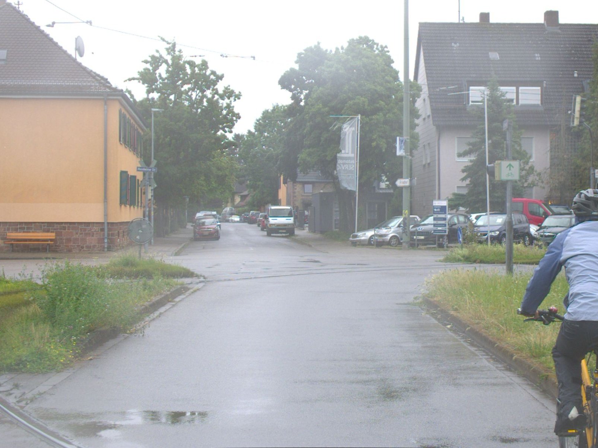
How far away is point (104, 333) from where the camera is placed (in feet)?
48.5

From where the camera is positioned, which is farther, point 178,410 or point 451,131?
point 451,131

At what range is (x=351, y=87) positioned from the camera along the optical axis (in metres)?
73.2

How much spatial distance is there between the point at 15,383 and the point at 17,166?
44.3 metres

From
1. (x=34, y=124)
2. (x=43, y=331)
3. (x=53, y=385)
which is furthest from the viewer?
(x=34, y=124)

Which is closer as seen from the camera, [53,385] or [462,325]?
[53,385]

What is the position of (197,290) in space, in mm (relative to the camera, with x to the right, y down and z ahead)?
(-2048, 1340, 25964)

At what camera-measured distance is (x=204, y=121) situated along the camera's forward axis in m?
79.9

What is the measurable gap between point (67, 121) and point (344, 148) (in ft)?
70.7

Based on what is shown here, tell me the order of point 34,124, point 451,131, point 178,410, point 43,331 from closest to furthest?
point 178,410, point 43,331, point 34,124, point 451,131

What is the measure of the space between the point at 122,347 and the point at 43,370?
2467 millimetres

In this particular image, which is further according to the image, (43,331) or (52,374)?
(43,331)

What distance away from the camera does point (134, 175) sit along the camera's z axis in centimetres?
5711

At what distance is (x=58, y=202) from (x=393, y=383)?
44.2 m

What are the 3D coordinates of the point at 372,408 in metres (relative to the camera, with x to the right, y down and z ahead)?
(0.58, 1.47, 10.21)

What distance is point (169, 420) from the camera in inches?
386

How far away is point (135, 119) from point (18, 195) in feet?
21.9

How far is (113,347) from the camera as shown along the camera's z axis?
14.8m

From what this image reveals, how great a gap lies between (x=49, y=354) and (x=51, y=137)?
4317cm

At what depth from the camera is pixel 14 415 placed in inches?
386

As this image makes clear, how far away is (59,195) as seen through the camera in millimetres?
54647

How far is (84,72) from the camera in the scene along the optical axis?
5543 centimetres

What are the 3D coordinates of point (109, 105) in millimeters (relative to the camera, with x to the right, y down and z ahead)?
(-8069, -5035, 54741)
